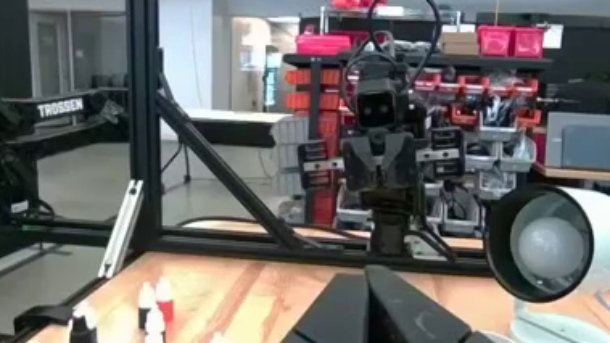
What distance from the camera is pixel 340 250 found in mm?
746

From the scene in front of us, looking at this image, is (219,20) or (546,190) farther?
(219,20)

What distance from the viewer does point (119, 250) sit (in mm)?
700

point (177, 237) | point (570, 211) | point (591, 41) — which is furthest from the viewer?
point (591, 41)

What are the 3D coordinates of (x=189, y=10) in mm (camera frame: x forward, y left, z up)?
(4738, 1032, 1430)

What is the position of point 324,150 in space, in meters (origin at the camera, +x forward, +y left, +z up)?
(0.616, -0.023, 0.024)

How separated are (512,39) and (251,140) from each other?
2381 mm

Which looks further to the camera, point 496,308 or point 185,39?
point 185,39

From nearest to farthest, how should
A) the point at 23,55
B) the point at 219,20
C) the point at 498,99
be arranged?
the point at 498,99, the point at 23,55, the point at 219,20

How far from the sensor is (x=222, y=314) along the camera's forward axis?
578 mm

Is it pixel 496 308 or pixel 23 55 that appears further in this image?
pixel 23 55

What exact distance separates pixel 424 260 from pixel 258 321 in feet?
0.906

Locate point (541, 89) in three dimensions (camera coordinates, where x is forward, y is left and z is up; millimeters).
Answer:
(2253, -1022, 353)

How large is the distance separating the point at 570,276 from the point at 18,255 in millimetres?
3175

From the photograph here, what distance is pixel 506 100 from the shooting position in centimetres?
217.4

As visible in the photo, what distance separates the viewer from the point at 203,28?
4.724 meters

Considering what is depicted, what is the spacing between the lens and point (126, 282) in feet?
2.172

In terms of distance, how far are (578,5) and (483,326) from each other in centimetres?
458.4

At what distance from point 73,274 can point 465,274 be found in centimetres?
256.1

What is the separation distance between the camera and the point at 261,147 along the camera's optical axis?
4.154 meters

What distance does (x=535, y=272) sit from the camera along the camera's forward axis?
49.7 centimetres

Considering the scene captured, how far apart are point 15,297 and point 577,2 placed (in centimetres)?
456.8

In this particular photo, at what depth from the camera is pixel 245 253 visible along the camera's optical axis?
2.500 feet
